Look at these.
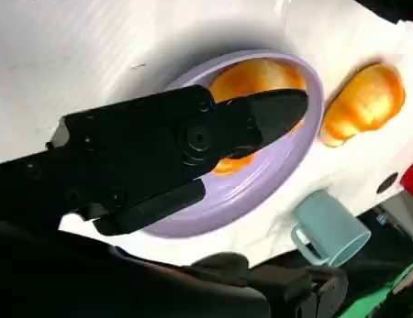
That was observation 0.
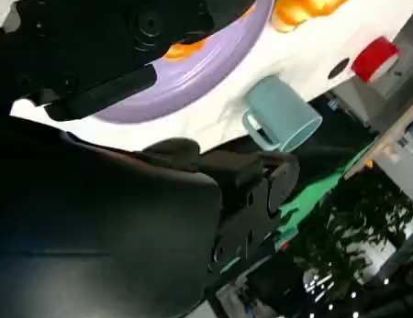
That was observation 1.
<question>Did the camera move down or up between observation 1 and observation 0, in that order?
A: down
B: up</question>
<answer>B</answer>
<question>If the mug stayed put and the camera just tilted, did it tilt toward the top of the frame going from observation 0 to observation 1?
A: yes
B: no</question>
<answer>B</answer>
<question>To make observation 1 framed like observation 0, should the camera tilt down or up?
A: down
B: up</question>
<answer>B</answer>
